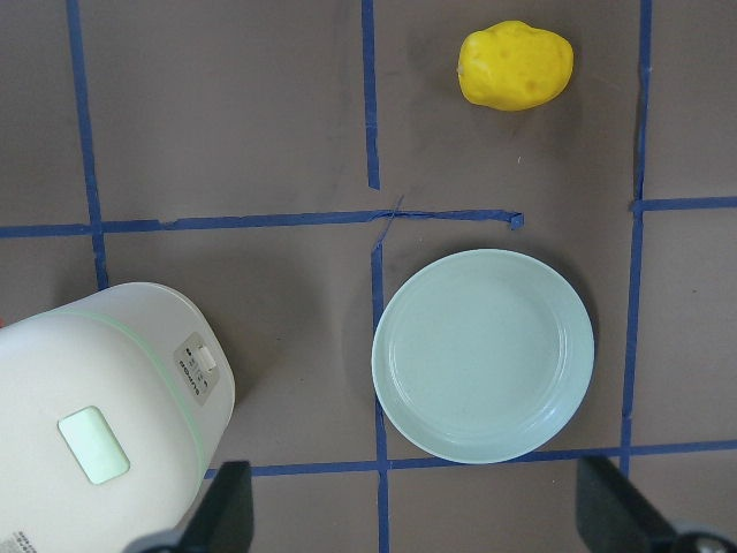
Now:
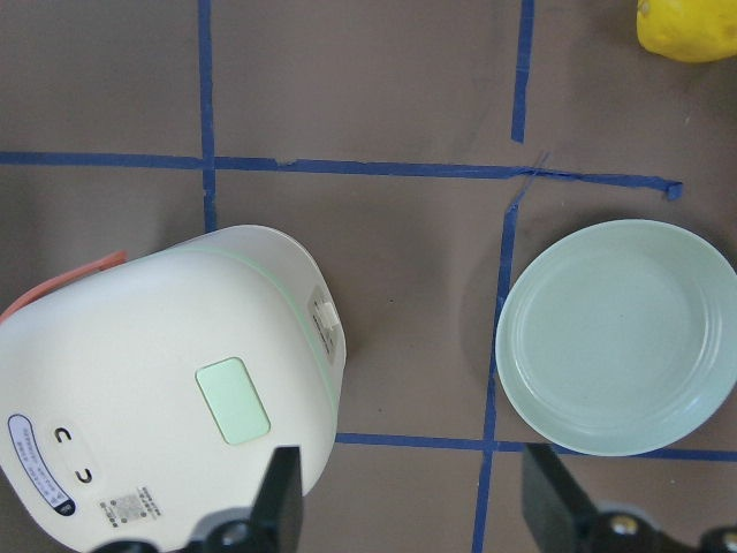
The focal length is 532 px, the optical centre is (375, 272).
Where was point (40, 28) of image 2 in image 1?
out of view
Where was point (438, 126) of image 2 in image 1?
[302, 180]
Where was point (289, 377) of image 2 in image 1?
[145, 419]
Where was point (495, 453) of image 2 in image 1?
[389, 471]
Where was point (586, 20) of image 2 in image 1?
[420, 80]
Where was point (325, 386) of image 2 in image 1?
[185, 424]
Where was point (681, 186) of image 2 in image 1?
[521, 216]
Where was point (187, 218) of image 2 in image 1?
[80, 279]
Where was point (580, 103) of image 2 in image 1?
[425, 151]
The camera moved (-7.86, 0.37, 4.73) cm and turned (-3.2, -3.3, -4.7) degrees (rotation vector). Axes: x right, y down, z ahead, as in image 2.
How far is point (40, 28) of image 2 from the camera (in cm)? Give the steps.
Match in image 1: out of view, so can't triangulate
Estimated depth ~ 40.9 cm
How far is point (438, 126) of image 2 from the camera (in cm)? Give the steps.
Match in image 1: (302, 180)
Lens distortion: small
Without the rotation = (302, 180) rotated by (3.2, 3.3, 4.7) degrees = (341, 145)
Disparity in x = 341 - 438 = -97 px
Pixels from centre = 341 - 375 = -34 px
Depth = (focal length * move right - pixels from centre * move ahead) / disparity = (532 * (-7.86) - (-34) * 4.73) / (-97) = (-4181.52 - (-160.82)) / (-97) = -4020.7 / (-97) = 41.5 cm
